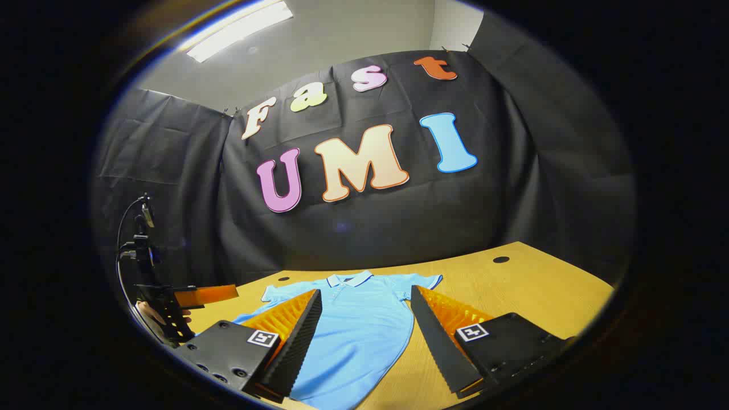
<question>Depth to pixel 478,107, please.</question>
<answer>~59.9 centimetres.</answer>
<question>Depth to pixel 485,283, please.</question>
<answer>~34.5 centimetres.</answer>
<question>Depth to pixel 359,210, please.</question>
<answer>~74.1 centimetres.</answer>
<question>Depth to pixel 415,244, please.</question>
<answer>~68.5 centimetres.</answer>
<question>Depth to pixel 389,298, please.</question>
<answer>~40.7 centimetres.</answer>
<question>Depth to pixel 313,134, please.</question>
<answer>~79.3 centimetres.</answer>
